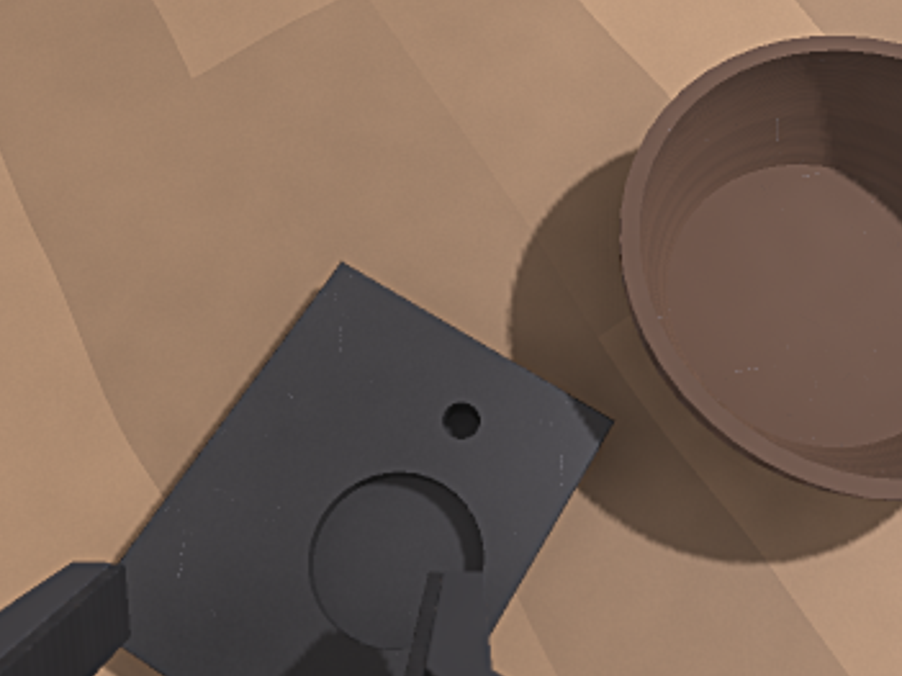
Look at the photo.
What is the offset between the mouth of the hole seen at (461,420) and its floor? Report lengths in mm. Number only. 7
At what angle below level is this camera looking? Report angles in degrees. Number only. 70
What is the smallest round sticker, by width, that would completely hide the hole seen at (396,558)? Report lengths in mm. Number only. 32
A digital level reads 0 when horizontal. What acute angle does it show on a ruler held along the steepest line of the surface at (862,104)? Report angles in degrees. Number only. 66
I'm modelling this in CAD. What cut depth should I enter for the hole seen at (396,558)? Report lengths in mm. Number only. 5
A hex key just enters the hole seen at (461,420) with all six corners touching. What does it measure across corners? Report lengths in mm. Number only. 7
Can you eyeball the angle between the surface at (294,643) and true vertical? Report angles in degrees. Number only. 90
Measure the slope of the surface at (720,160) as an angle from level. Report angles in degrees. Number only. 57
